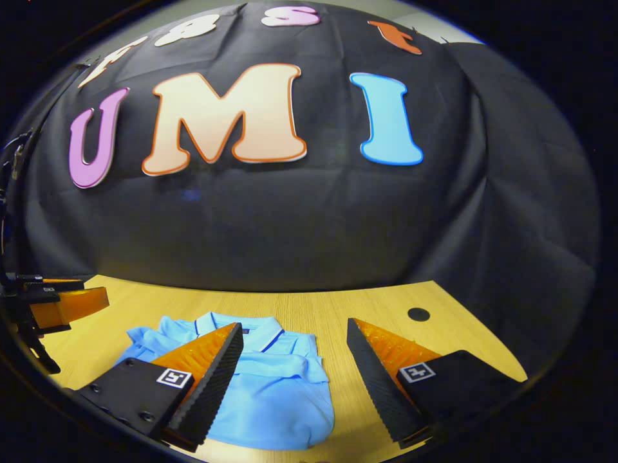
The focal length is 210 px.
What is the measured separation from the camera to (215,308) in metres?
0.386

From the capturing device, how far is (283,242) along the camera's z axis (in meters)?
0.434

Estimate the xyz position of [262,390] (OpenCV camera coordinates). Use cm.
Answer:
(-5.7, 24.4, 19.1)

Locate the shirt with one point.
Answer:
(275,392)

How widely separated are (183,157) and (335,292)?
1.599ft

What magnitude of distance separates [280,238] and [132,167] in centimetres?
40.3

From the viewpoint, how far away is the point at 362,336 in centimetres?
11.1

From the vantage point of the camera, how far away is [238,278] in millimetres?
448

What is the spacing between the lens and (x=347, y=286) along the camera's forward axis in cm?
50.2

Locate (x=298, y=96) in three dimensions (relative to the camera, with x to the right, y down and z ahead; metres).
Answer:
(-0.016, -0.333, 0.353)

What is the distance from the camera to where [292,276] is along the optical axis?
466mm

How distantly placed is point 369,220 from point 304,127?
27.3 centimetres

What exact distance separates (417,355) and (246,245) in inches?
15.64

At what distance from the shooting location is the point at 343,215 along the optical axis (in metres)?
0.438

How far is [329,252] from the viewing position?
1.508 ft

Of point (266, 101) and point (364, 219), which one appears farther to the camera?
point (364, 219)

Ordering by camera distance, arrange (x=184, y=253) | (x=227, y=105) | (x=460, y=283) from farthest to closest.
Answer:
(x=460, y=283) → (x=184, y=253) → (x=227, y=105)

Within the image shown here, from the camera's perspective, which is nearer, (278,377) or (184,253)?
(278,377)
